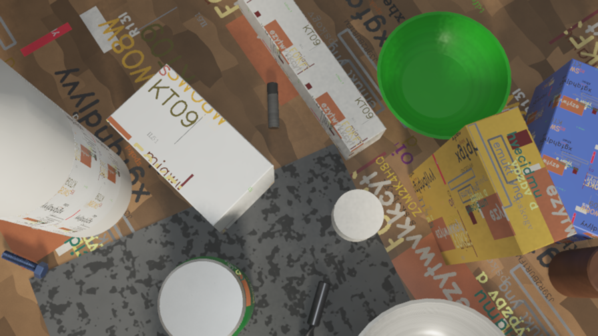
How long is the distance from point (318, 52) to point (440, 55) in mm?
127

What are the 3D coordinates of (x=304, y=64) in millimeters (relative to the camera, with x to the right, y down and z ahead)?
(5, -94, 537)

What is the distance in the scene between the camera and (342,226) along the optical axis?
1.706ft

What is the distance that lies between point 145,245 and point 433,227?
262mm

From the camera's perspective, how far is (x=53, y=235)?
1.763ft

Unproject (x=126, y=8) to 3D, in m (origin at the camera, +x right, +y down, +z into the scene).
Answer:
(-0.170, -0.157, 0.583)

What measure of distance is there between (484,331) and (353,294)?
0.381 ft

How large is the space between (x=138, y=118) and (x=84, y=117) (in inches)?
4.24

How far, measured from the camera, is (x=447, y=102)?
0.57 m

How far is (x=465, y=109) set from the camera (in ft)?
1.86

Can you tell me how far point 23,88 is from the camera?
0.33m

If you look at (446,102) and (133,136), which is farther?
(446,102)

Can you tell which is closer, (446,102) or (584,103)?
(584,103)

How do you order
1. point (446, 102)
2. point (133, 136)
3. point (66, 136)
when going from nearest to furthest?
point (66, 136)
point (133, 136)
point (446, 102)

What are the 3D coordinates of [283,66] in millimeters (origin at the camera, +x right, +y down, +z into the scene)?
(-15, -96, 562)

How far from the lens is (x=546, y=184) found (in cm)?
37.9

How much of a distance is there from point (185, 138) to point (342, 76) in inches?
6.06

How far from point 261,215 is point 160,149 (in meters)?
0.12

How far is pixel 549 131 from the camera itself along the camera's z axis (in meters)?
0.49

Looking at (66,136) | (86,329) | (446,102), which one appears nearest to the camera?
(66,136)

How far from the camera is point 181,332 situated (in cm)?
42.8

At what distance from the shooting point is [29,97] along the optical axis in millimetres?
329

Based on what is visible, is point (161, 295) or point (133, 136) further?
point (133, 136)
